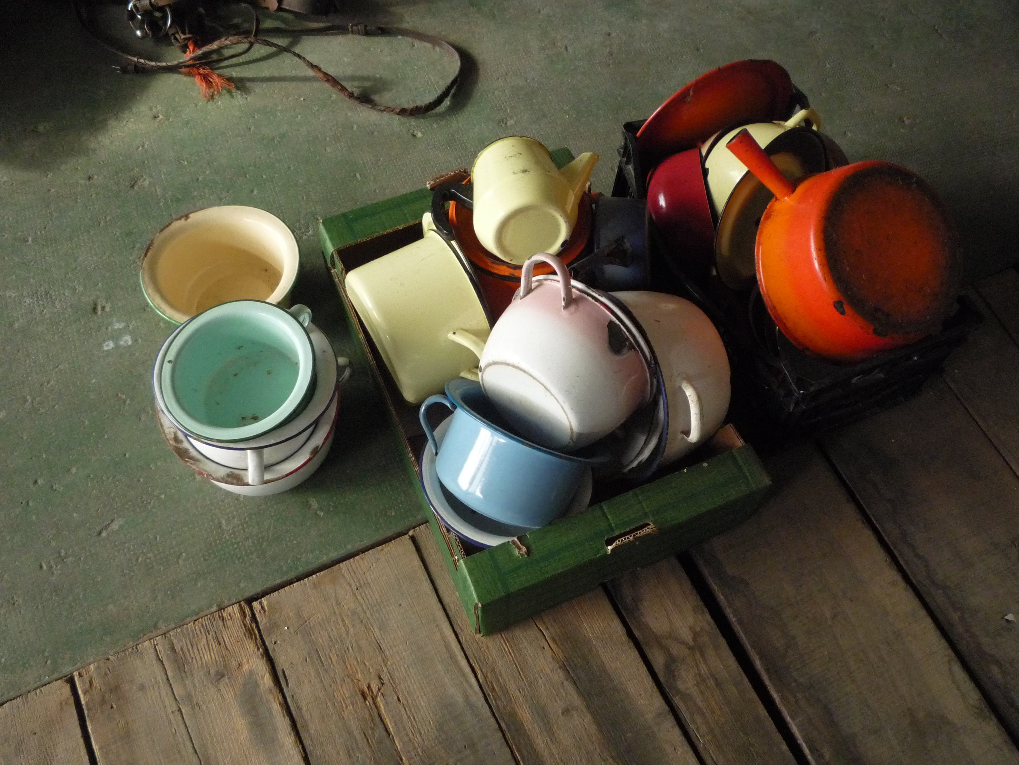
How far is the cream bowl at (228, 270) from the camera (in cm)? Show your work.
Endpoints: (141, 264), (299, 264)
True span ≈ 24.1 cm
Apparent span = 299 - 141 = 158 px
Focal length ≈ 880 px
Depth = focal length × true span / apparent span = 880 × 24.1 / 158 = 134.2 cm
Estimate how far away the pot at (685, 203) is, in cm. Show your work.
Endpoints: (674, 154), (697, 274)
True span ≈ 18.3 cm
Apparent span = √((697 - 674)² + (274 - 154)²) = 122 px
Depth = focal length × true span / apparent span = 880 × 18.3 / 122 = 132.0 cm
